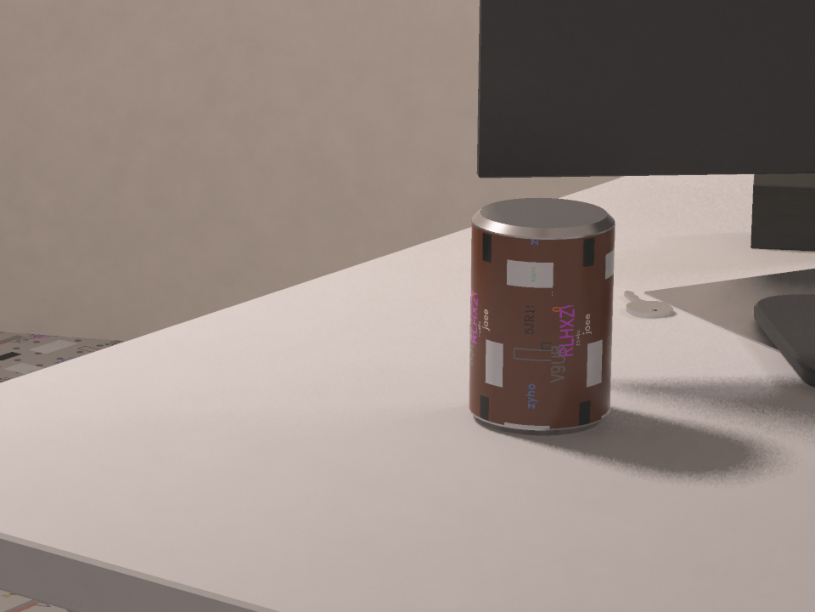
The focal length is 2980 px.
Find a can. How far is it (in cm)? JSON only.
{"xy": [541, 315], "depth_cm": 151.7}
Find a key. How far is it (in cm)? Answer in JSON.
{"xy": [647, 307], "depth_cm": 176.8}
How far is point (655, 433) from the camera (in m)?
1.543
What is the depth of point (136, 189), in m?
4.691
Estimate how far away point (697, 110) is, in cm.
164.1
